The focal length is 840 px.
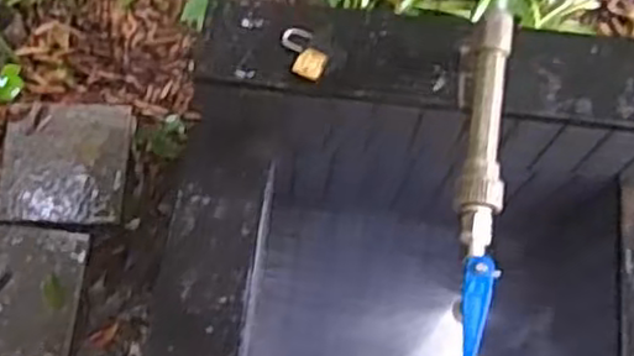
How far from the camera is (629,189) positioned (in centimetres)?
99.8

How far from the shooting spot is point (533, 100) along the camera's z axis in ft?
2.892

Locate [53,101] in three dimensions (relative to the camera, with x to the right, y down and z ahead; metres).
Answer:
(-0.420, -0.121, 1.310)

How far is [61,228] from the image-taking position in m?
1.273

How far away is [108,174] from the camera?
1298mm

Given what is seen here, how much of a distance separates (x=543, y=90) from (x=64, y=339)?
0.770 meters

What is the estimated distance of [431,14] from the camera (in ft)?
4.563

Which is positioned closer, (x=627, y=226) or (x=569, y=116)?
(x=569, y=116)

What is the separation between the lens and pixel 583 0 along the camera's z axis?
1.392 meters

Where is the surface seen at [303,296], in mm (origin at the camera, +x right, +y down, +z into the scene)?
(-21, 173, 1253)

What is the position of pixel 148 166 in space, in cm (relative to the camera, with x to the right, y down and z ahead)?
(-26.4, -1.8, 130.4)

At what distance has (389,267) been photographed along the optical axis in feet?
4.152

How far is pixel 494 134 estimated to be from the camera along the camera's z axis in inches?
29.90

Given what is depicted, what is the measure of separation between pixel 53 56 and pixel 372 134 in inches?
23.95

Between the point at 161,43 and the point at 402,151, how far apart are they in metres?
0.552

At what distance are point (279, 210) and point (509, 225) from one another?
323 mm

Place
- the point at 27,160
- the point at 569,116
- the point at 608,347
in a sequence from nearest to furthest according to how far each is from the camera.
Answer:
the point at 569,116, the point at 608,347, the point at 27,160

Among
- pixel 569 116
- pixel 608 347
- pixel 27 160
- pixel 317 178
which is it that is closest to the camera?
pixel 569 116

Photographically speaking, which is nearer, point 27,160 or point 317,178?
point 317,178

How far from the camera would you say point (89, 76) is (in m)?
1.329

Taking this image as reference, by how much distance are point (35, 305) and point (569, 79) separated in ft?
2.671

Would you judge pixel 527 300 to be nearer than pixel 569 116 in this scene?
No

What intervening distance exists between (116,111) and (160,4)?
20.7cm
